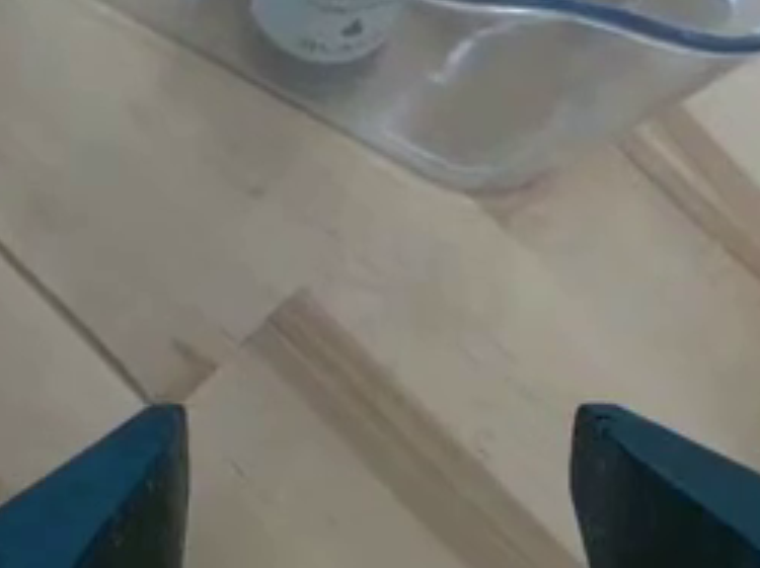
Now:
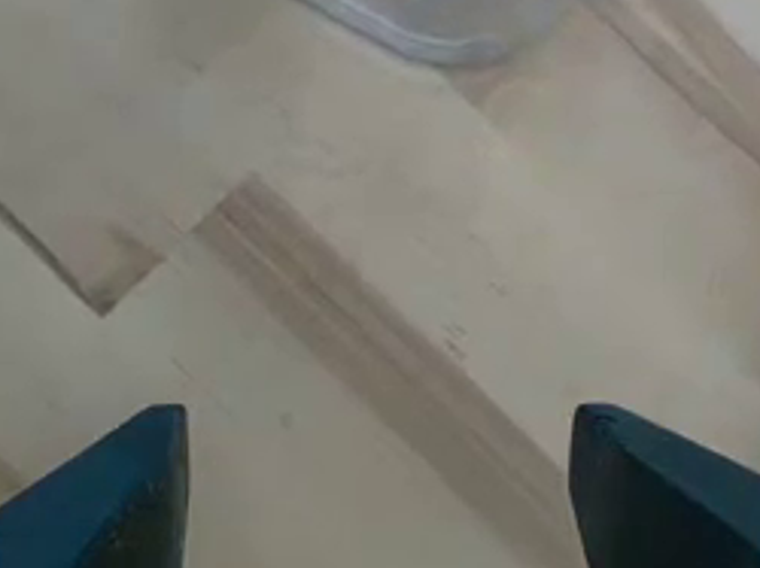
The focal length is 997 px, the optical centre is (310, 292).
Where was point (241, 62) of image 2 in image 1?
[292, 188]
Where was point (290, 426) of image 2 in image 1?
[333, 522]
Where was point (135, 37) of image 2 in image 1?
[196, 166]
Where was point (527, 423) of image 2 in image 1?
[549, 521]
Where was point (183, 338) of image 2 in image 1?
[237, 440]
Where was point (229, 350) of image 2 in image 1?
[278, 451]
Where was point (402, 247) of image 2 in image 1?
[437, 357]
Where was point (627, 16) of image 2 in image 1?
[641, 147]
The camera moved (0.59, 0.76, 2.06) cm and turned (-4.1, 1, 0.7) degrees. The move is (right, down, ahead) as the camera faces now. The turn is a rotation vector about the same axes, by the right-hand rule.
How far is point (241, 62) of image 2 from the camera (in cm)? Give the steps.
Match in image 1: (292, 188)
Lens distortion: small
Corrected for the turn = (292, 188) rotated by (4.1, -1, -0.7) degrees = (273, 115)
Parallax in y = 115 - 62 = 53 px
Pixels from centre = 115 - 292 = -177 px
Depth = (focal length * move down - pixels from centre * move ahead) / parallax = (997 * 0.76 - (-177) * 2.06) / 53 = (757.72 - (-364.62)) / 53 = 1122.34 / 53 = 21.2 cm
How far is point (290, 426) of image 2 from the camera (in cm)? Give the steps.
Match in image 1: (333, 522)
Lens distortion: small
Corrected for the turn = (333, 522) rotated by (4.1, -1, -0.7) degrees = (318, 448)
Parallax in x = 318 - 290 = 28 px
Pixels from centre = 318 - 310 = 8 px
Depth = (focal length * move right - pixels from centre * move ahead) / parallax = (997 * 0.59 - 8 * 2.06) / 28 = (588.23 - 16.48) / 28 = 571.75 / 28 = 20.4 cm
